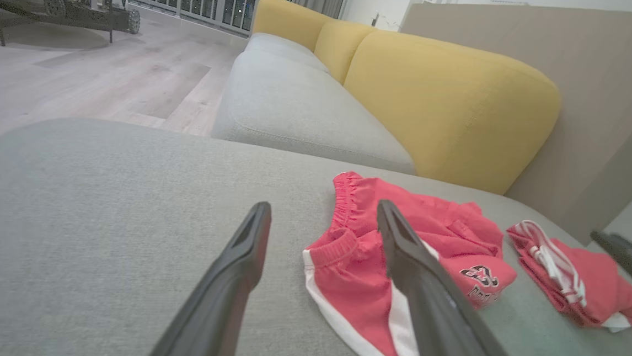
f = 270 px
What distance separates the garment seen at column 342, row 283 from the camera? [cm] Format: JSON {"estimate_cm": 22.2}
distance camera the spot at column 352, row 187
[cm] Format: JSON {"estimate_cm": 33.5}
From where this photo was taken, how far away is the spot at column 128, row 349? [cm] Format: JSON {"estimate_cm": 16.5}
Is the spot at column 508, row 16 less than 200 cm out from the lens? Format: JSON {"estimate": true}
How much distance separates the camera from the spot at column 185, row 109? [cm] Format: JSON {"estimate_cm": 142.3}
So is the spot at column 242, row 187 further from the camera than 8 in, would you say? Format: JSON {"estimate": true}
